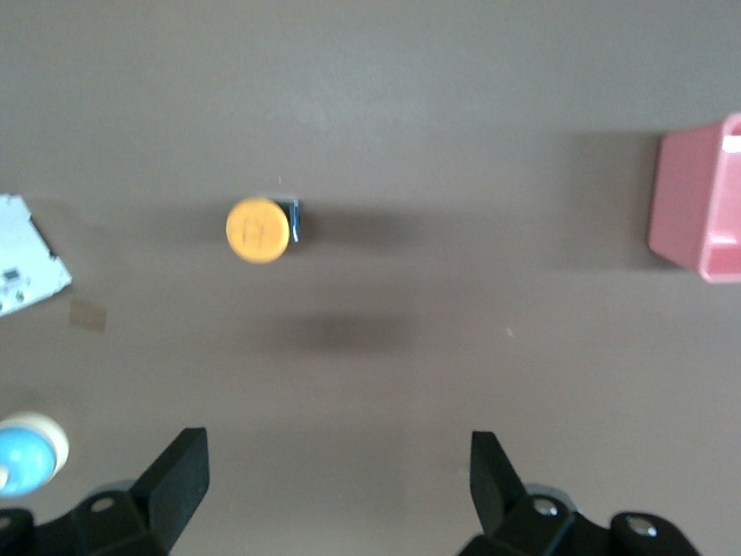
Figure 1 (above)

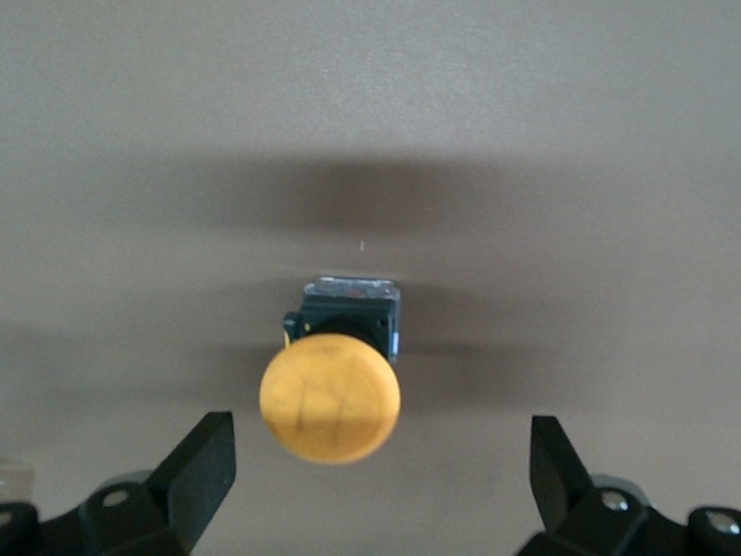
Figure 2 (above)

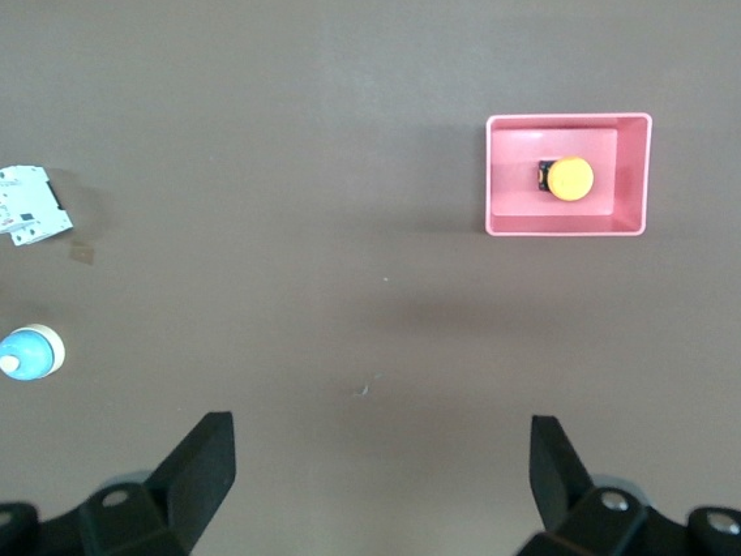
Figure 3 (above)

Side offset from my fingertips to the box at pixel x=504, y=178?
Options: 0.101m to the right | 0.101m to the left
0.101m to the right
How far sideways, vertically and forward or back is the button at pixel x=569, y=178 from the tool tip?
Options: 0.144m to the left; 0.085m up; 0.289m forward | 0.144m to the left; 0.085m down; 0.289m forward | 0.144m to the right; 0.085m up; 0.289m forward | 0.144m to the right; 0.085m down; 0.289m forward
0.144m to the right; 0.085m up; 0.289m forward
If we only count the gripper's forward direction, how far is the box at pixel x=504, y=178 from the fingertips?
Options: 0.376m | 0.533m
0.376m
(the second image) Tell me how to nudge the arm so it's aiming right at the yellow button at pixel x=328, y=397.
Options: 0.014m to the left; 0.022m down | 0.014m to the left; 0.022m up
0.014m to the left; 0.022m up
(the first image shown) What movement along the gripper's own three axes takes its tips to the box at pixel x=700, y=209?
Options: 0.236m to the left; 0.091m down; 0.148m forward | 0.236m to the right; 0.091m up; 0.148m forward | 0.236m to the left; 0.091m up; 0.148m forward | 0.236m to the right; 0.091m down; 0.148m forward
0.236m to the right; 0.091m up; 0.148m forward
